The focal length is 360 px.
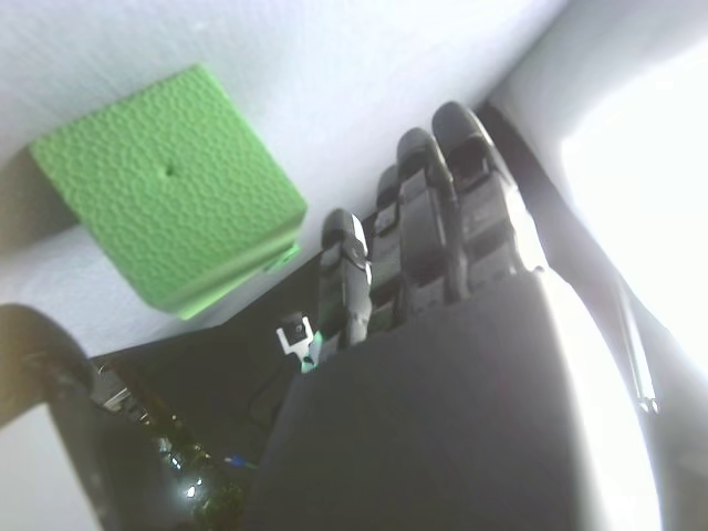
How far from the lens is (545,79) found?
436mm

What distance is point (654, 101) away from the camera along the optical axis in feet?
1.229

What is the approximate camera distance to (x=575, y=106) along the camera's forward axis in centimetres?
43.2

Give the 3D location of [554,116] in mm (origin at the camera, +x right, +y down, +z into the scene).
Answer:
(222, -210, 459)

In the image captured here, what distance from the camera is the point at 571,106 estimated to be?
0.435m

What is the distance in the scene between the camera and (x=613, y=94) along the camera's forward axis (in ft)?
1.297

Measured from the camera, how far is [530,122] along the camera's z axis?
489mm

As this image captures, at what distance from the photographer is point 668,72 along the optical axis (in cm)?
34.7

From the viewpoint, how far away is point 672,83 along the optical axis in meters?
0.352

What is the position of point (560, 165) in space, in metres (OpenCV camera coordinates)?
(0.250, -0.162, 0.502)

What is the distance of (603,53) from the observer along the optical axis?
14.66 inches
